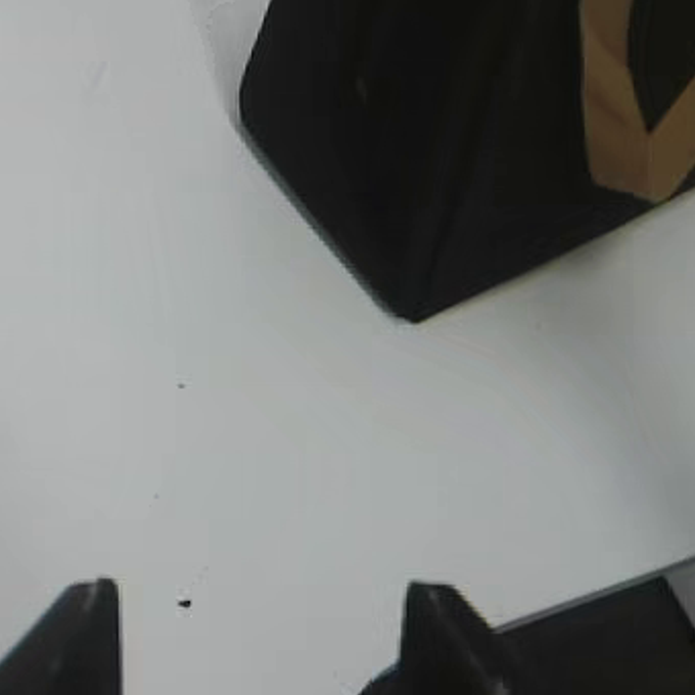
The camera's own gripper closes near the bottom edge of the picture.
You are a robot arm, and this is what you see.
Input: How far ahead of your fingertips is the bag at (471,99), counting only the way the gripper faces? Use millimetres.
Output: Approx. 296 mm.
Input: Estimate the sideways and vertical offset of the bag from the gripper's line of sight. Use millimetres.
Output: About 82 mm to the right and 41 mm up.
